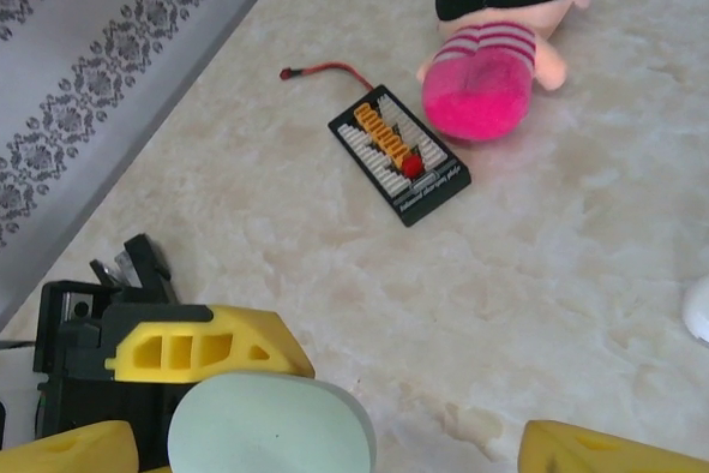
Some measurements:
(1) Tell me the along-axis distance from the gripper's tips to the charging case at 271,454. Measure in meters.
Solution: 0.024
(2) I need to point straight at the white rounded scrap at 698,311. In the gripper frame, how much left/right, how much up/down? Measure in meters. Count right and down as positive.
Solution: [0.219, 0.070]
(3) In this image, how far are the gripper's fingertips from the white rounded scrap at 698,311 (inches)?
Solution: 11.1
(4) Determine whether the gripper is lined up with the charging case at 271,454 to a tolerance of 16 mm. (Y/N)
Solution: N
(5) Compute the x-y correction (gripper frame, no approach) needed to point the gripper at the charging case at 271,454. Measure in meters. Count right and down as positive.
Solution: [-0.015, 0.028]
